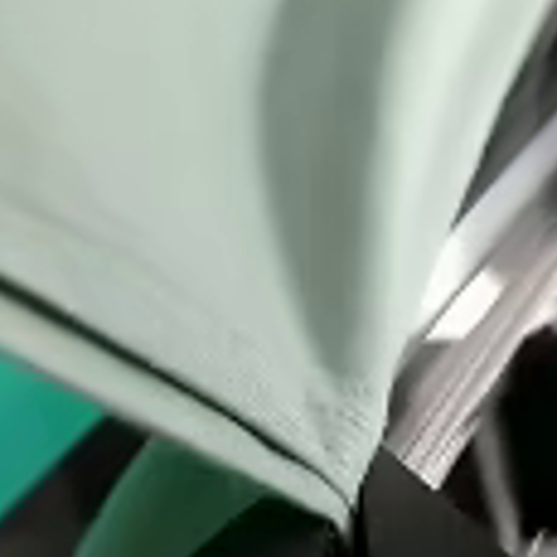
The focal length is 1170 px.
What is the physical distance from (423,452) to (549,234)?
239 millimetres

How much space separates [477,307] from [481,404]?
69mm

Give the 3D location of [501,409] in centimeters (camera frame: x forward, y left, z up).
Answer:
(76.4, -14.8, -8.7)

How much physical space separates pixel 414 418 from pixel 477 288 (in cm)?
11.1

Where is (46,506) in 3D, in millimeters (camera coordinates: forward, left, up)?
(476, 94, -92)

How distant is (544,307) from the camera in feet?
2.667

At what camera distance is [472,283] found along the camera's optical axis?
2.506 ft

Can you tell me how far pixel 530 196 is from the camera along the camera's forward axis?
0.819 metres

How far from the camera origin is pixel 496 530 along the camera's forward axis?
77.3 cm

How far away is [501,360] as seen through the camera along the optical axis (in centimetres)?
76.0

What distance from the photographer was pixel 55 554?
0.481 m

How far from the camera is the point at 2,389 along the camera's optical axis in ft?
1.485

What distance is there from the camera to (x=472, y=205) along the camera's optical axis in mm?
744

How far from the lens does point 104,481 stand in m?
0.502

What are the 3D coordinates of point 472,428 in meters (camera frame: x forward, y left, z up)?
(0.738, -0.124, -0.096)
